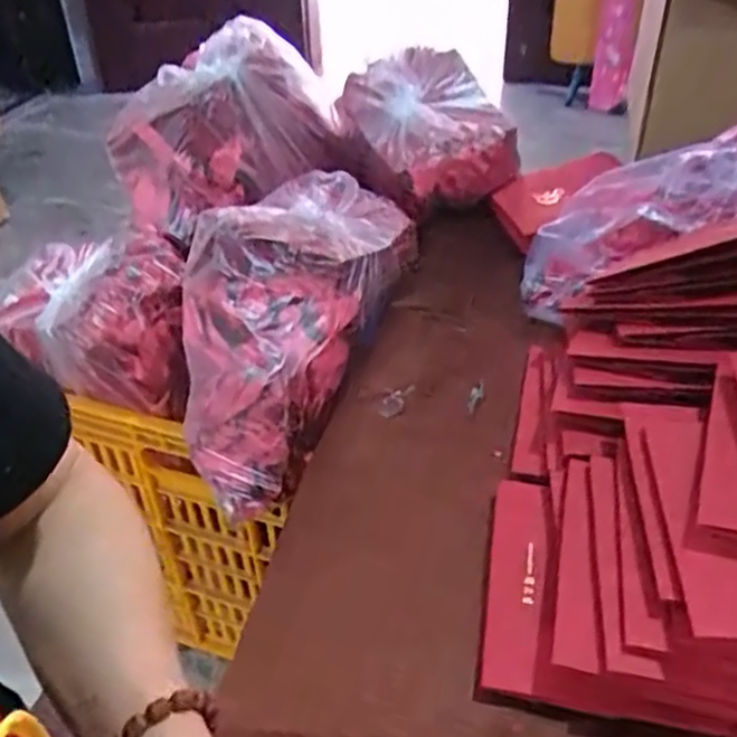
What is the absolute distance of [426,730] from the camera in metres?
0.38

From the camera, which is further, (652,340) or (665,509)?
(652,340)

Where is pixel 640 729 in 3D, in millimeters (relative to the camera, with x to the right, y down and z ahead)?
(132, 175, 362)

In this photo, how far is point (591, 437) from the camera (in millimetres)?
481

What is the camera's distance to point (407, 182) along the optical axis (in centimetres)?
77.1

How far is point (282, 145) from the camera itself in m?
0.80

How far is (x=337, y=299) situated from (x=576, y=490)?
0.25 metres

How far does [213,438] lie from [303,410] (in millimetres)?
89

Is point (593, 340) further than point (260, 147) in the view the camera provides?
No

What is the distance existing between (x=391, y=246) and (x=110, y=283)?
0.877 feet

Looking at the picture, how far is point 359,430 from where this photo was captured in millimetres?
565

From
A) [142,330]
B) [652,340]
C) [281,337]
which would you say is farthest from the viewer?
[142,330]

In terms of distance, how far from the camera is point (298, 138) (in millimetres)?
808

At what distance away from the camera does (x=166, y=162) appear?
2.459 feet

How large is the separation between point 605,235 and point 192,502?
0.50m

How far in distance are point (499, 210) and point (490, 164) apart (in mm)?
48

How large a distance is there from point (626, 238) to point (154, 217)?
47.5 cm

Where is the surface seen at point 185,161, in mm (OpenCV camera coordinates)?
(-181, -204, 737)

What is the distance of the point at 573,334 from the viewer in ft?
1.81

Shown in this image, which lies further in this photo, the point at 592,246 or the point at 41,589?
the point at 592,246

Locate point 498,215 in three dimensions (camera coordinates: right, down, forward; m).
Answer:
(0.135, -0.160, 0.781)

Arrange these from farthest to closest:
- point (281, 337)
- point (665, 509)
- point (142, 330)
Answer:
point (142, 330), point (281, 337), point (665, 509)

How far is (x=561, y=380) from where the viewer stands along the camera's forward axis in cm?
51.3
